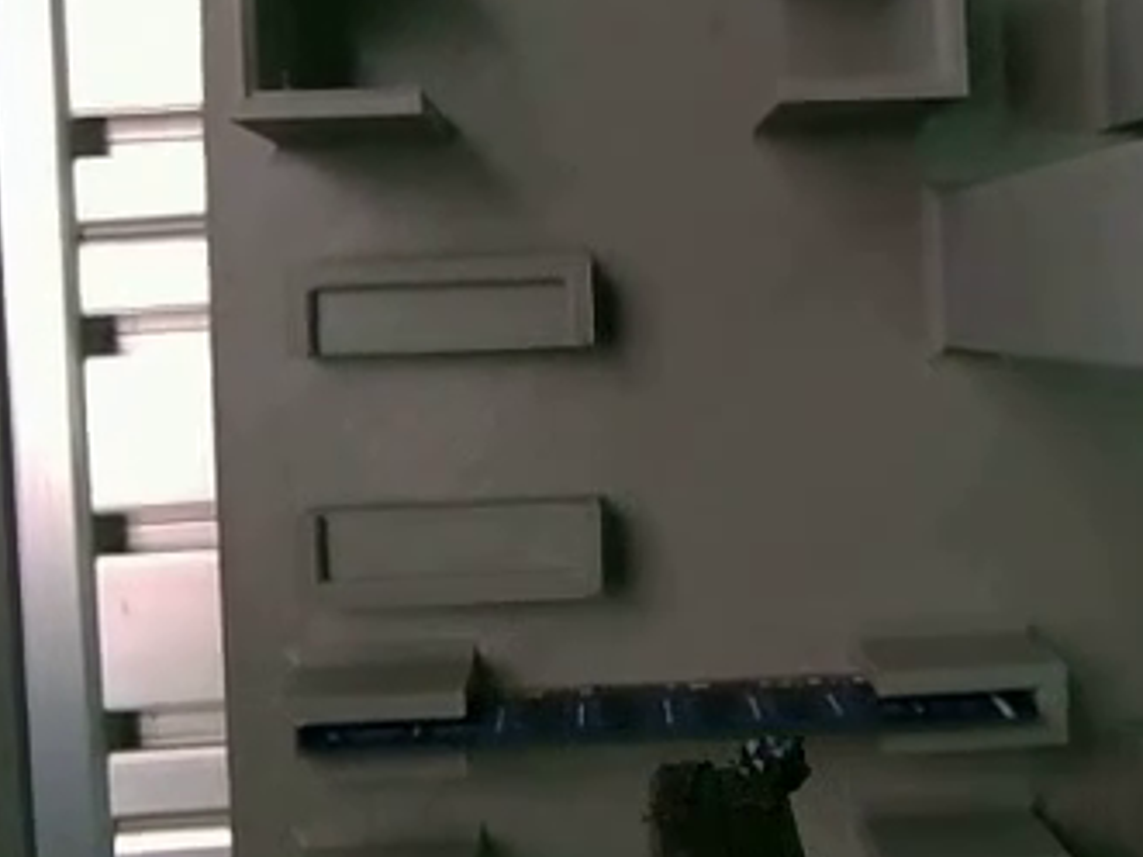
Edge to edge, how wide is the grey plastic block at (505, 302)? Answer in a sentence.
To grasp the grey plastic block at (505, 302), the gripper must open about 0.7 inches.
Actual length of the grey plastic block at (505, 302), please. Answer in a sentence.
In the real world, the longest dimension of the grey plastic block at (505, 302) is about 2.2 inches.
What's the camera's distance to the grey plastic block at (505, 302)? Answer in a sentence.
The distance between the lens and the grey plastic block at (505, 302) is 10.2 inches.
